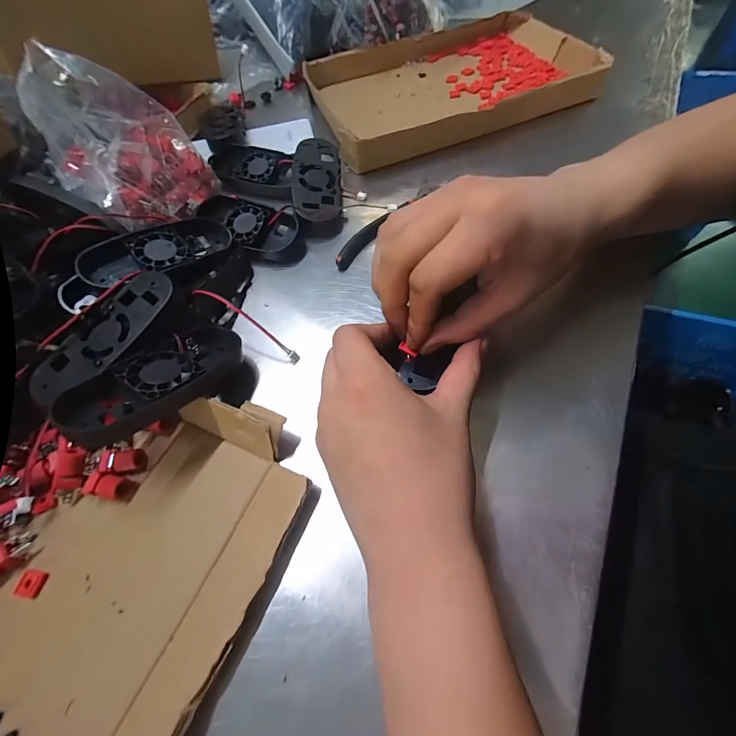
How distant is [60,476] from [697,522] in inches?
25.95

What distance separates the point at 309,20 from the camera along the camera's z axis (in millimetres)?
495

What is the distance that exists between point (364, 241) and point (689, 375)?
108.6 centimetres

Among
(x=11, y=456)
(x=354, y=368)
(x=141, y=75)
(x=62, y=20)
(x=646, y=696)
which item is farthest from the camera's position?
(x=141, y=75)

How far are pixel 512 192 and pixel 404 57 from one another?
1.607 ft

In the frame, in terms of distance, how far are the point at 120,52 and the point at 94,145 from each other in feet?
0.784

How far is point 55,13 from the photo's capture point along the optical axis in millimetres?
368

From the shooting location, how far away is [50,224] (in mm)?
318

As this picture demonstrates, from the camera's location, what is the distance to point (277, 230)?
342 mm

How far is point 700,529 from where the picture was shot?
1.406 feet

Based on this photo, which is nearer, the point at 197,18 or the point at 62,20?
the point at 62,20

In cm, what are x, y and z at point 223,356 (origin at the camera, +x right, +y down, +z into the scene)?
(-11.0, -0.8, 26.4)

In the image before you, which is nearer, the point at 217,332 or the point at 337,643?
the point at 217,332

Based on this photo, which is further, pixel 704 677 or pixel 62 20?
pixel 62 20

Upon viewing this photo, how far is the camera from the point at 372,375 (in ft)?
0.558

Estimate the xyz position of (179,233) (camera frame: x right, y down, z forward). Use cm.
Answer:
(-16.4, -11.7, 30.1)

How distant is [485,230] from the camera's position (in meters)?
0.165

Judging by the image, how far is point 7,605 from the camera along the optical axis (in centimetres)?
20.0

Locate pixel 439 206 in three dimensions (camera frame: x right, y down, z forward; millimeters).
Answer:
(39, -86, 185)

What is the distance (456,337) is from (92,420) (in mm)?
218

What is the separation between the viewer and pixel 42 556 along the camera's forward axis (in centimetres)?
21.3

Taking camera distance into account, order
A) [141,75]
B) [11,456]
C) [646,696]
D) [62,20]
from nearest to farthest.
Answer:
[11,456]
[646,696]
[62,20]
[141,75]

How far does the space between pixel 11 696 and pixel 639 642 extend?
513mm
